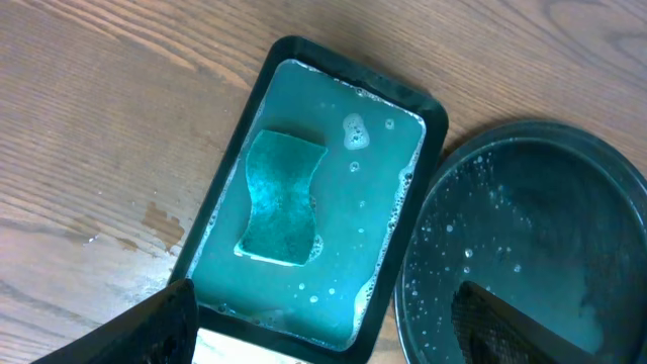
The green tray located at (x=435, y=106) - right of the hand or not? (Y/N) Y
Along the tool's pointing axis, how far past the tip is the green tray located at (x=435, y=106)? Still 26.1 cm.
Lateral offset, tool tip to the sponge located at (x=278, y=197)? Around 4.3 cm left.
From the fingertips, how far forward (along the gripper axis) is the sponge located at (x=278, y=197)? About 19.5 cm along the axis.
